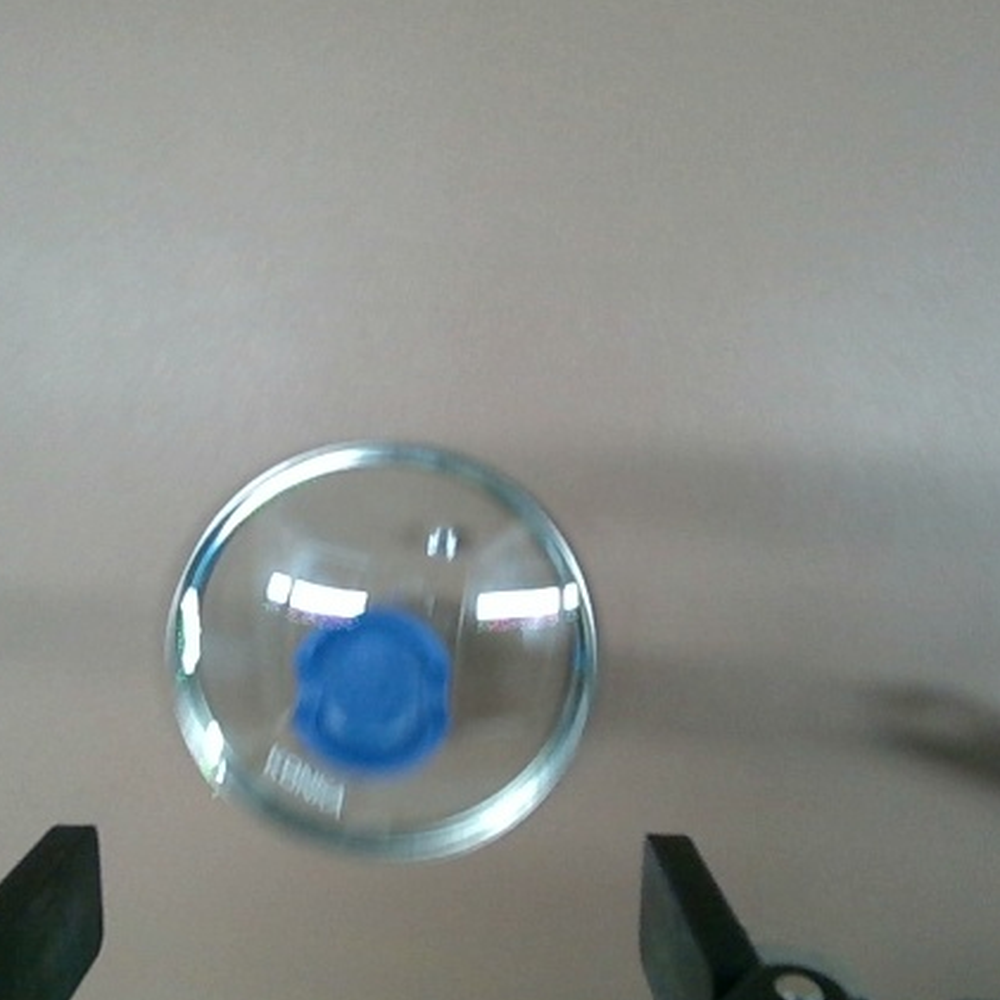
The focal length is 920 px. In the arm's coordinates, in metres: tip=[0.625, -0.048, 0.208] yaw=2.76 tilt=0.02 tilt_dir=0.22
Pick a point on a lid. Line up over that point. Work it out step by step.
Lid: at (383, 635)
Going straight down, the gripper lands at: (407, 672)
Offset right in the image ≈ -0.008 m
Offset up in the image ≈ 0.013 m
Image right, in the arm's axes = (cos(yaw), sin(yaw)) = (cos(2.76), sin(2.76)) = (-0.928, 0.372)
Image up, in the arm's axes = (-sin(yaw), cos(yaw)) = (-0.372, -0.928)
Move = offset right × image right + offset up × image up = -0.008 × (-0.928, 0.372) + 0.013 × (-0.372, -0.928) = (0.003, -0.015) m
Target = tip + move = (0.625, -0.048) + (0.003, -0.015) = (0.628, -0.063) m
Distance to move = √(0.003² + (-0.015)²) = 0.015 m
Lined up already (within 0.02 m)? 0.015 < 0.02, so yes
